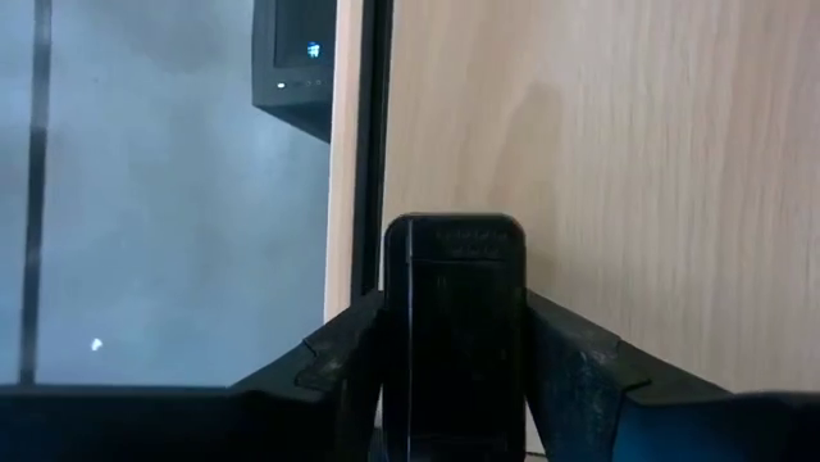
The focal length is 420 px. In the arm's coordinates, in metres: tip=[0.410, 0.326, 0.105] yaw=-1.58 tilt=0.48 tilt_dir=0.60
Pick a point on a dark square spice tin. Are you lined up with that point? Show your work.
Dark square spice tin: at (454, 336)
Where the gripper would land: (451, 306)
Error right in the image ≈ 0.005 m
Error up in the image ≈ -0.003 m
Image right, in the arm's axes = (cos(yaw), sin(yaw)) = (cos(-1.58), sin(-1.58)) = (-0.009, -1.000)
Image up, in the arm's axes = (-sin(yaw), cos(yaw)) = (1.000, -0.009)
Move = error right × image right + error up × image up = 0.005 × (-0.009, -1.000) + (-0.003) × (1.000, -0.009) = (-0.003, -0.005) m
Target = tip + move = (0.410, 0.326) + (-0.003, -0.005) = (0.407, 0.321) m
Length of the move = √((-0.003)² + (-0.005)²) = 0.006 m
Lined up (within 0.02 m)? 0.006 < 0.02, so yes
